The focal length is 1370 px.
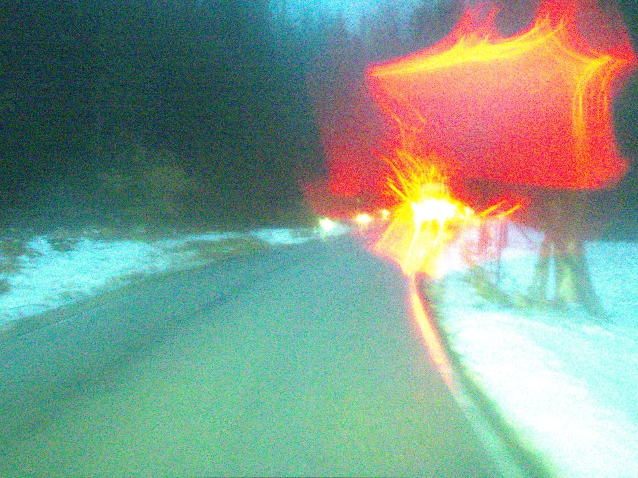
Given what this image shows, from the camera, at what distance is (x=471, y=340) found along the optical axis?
52.0ft

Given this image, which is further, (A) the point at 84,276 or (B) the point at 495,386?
(A) the point at 84,276

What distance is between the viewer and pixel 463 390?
11.7 metres

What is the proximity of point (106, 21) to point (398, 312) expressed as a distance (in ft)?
172

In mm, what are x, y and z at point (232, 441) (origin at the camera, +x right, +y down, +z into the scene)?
(-581, 1346, 9143)

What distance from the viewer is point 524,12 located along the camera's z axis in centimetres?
2358

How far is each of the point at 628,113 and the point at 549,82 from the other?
2.57 m

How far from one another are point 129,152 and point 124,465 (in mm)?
57926

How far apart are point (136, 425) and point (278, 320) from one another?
862cm

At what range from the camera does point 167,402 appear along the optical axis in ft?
35.4

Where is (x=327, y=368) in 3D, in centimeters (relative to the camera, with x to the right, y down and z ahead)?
(9, 124, 1317)

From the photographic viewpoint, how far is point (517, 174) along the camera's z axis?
968 inches

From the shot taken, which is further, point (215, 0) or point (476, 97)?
point (215, 0)

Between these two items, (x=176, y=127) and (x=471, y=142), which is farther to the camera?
(x=176, y=127)

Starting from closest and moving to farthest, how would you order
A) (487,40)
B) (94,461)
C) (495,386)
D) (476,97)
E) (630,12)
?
(94,461)
(495,386)
(630,12)
(487,40)
(476,97)

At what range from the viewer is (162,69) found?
3005 inches

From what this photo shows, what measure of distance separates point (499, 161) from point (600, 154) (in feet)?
11.1

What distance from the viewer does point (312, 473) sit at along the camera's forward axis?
798 cm

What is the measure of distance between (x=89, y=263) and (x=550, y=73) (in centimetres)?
1531

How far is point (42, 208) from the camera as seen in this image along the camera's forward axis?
227 feet

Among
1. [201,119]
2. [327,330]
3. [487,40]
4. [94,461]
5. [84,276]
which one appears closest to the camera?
[94,461]

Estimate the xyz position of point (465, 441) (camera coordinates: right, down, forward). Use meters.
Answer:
(0.98, 1.34, 9.14)

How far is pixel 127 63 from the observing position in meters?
70.8
